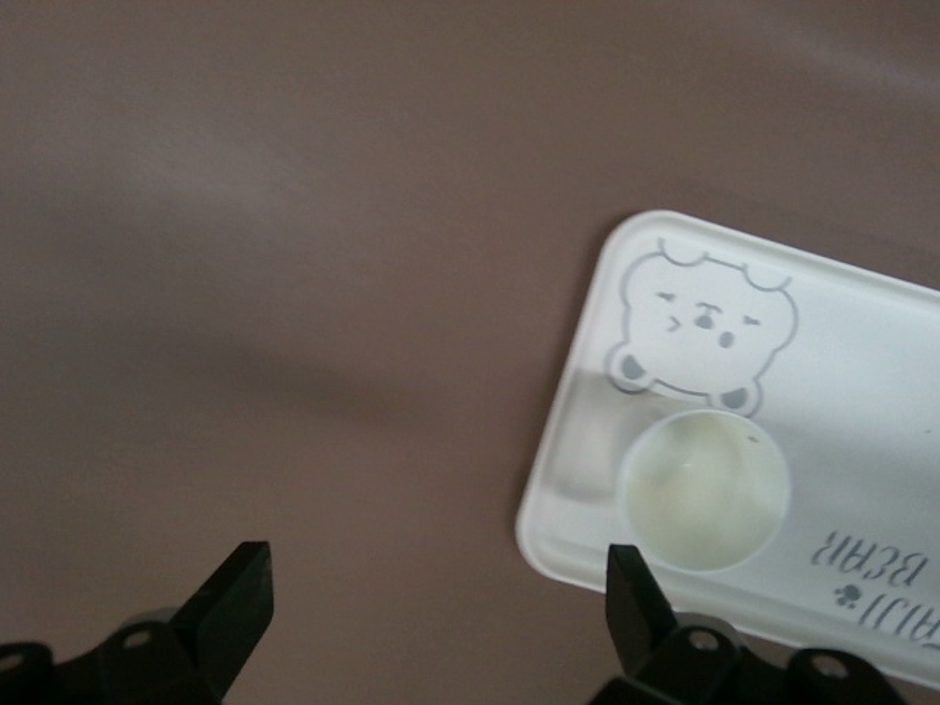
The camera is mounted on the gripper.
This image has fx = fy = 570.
Only counting the approach direction, the tray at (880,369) is forward of the fingertip plane by 6.6 inches.
Only counting the approach direction, the cup is forward of the fingertip plane by 6.6 inches.
The side of the gripper that the cup is on is the right.
To be in line with the tray, the fingertips should slide 9.7 inches to the right.
